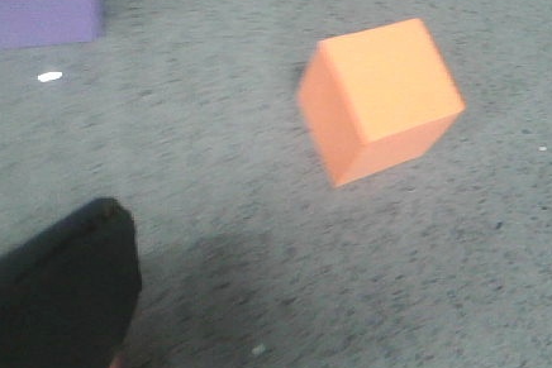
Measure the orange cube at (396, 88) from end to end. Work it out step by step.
Actual size ≈ 8.3 cm
Edge pixels: (307, 121), (447, 70)
Size in pixels = sqrt((447 - 307)^2 + (121 - 70)^2) = 149 px
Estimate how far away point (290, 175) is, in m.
0.334
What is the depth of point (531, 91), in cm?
41.0
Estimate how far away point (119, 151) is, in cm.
31.3
